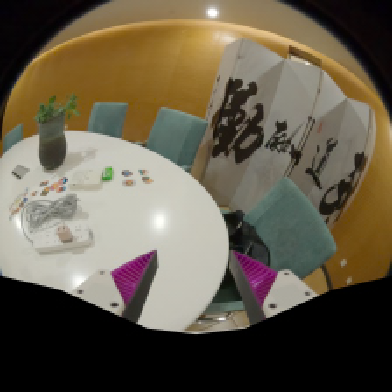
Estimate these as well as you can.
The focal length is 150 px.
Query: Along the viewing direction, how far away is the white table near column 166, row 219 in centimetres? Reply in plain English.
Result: In camera coordinates, the white table near column 166, row 219 has a depth of 50.8 cm.
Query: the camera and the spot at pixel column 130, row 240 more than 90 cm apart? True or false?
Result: false
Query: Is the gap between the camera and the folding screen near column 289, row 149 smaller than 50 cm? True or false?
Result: false
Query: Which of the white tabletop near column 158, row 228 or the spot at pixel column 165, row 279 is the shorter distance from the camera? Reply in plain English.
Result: For the white tabletop near column 158, row 228 versus the spot at pixel column 165, row 279, closer to the camera is the spot at pixel column 165, row 279.
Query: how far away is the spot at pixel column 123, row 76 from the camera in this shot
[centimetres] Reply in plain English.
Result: The spot at pixel column 123, row 76 appears at a camera distance of 175.3 cm.
